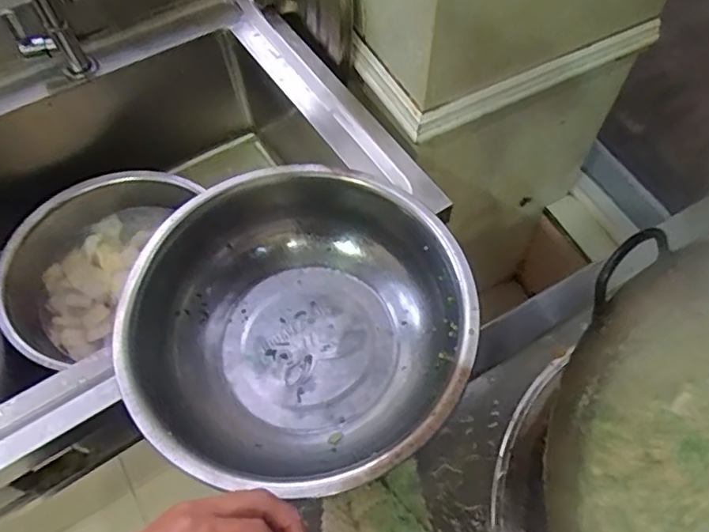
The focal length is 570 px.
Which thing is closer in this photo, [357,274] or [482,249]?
[357,274]

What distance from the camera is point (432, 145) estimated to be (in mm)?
897

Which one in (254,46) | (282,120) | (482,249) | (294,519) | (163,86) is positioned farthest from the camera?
(482,249)

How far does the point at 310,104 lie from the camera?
2.939 feet

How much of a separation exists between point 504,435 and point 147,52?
79.1 cm

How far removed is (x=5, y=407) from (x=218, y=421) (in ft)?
0.776

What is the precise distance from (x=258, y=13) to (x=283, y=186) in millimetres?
445

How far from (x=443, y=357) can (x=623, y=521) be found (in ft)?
0.722

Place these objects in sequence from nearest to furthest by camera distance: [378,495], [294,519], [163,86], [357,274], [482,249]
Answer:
[294,519]
[378,495]
[357,274]
[163,86]
[482,249]

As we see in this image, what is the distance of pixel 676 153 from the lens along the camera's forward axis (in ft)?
5.290

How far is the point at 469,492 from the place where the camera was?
604mm

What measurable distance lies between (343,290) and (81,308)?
0.508m

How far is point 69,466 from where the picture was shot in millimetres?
850

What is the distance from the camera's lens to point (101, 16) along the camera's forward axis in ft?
3.253

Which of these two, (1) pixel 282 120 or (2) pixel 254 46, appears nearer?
(2) pixel 254 46

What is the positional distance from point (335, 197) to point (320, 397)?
22.2cm

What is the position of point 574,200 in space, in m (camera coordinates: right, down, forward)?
(0.528, -0.158, 1.331)

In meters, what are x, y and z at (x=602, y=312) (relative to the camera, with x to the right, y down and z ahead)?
(0.213, 0.040, 0.473)

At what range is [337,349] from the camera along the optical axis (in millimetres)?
652

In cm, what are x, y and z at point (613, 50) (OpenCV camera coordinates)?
(40.8, -33.9, 86.6)

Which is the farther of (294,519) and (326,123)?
(326,123)

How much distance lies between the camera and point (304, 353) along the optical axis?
650mm

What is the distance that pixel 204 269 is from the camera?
0.654 m
